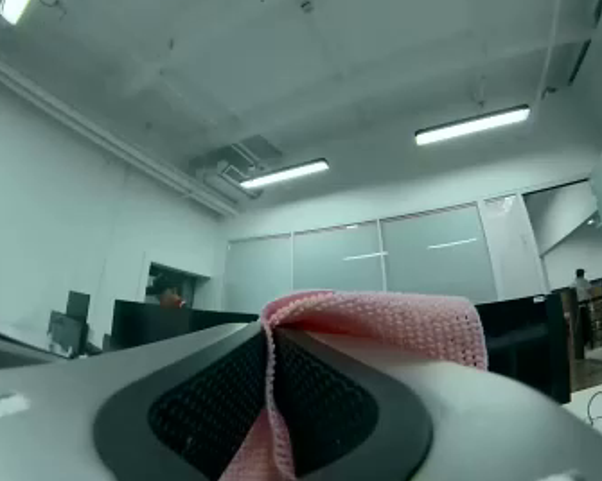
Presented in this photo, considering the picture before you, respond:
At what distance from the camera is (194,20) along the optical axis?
5.806ft

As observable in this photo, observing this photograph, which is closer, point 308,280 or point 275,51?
point 275,51

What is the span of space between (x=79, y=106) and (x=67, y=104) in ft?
1.136

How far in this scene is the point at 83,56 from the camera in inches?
74.13

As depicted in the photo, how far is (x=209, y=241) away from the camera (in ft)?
13.818

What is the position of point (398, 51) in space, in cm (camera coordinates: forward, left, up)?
(229.5, -105.2, 189.7)

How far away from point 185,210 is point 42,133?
220.6 cm

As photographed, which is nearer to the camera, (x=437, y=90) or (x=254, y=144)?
(x=437, y=90)

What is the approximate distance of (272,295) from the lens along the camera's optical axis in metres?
3.692

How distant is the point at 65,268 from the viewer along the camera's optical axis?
90.01 inches

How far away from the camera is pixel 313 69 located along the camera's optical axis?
250.8 cm

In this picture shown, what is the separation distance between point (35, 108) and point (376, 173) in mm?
4253

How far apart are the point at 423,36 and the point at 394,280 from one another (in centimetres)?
260.9

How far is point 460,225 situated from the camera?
2866mm

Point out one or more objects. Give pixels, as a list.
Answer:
- pink cloth (374,325)

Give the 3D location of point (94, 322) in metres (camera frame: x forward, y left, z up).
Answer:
(2.508, 2.232, -0.996)

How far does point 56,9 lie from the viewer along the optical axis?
1.301 m

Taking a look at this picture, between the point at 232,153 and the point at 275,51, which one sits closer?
the point at 275,51
